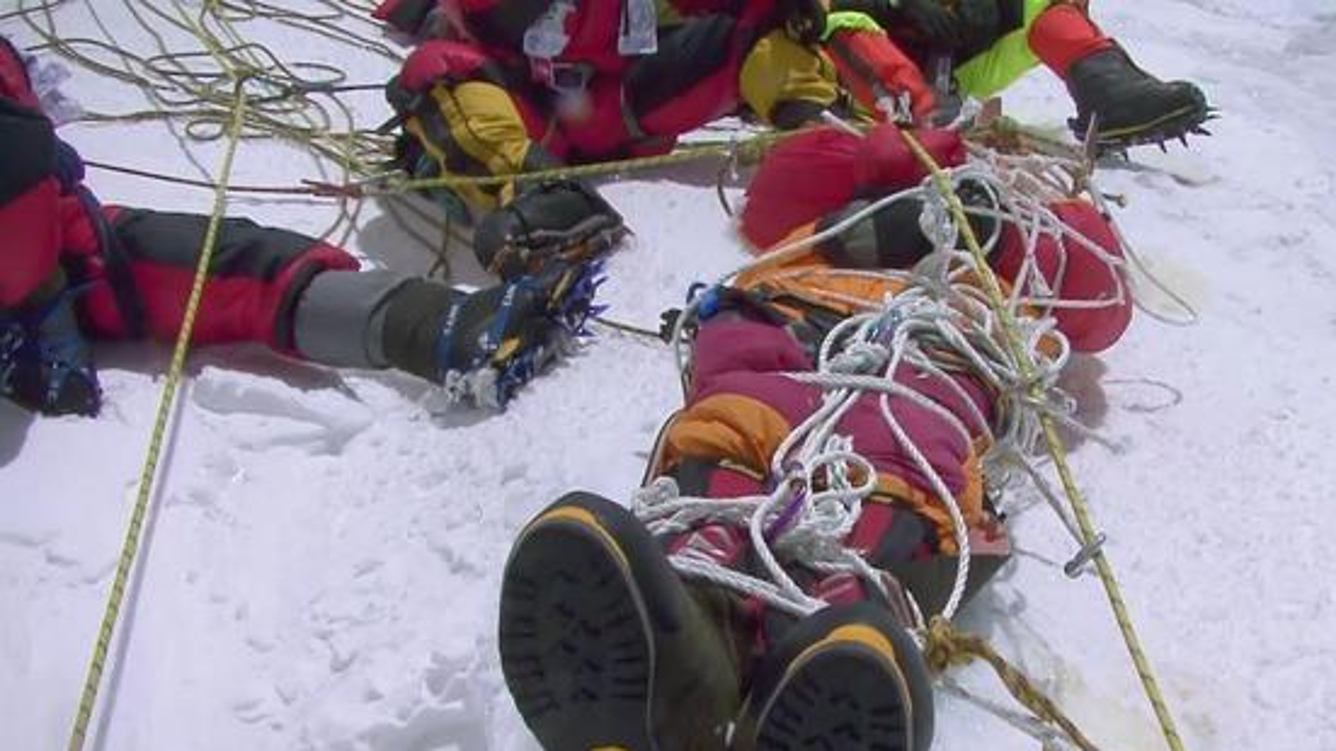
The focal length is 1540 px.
Prompt: The dark boot upper @ 1131,100 — how wide is it in reality? In m, please. Return JSON.
Response: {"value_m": 0.14}

Prompt: The mountaineering boot @ 444,328 — how wide is it in reality? In m, please. Return JSON.
Response: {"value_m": 0.15}

Prompt: How far away does the mountaineering boot @ 444,328 sit from the point where this was shot? In m, please. Return JSON.
Response: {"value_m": 2.06}

Prompt: In the real world, how long is the mountaineering boot @ 444,328? In m, please. Return JSON.
Response: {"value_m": 0.41}

Prompt: Give the depth of the dark boot upper @ 1131,100 relative to the camera. In m, please. Return JSON.
Response: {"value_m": 2.81}

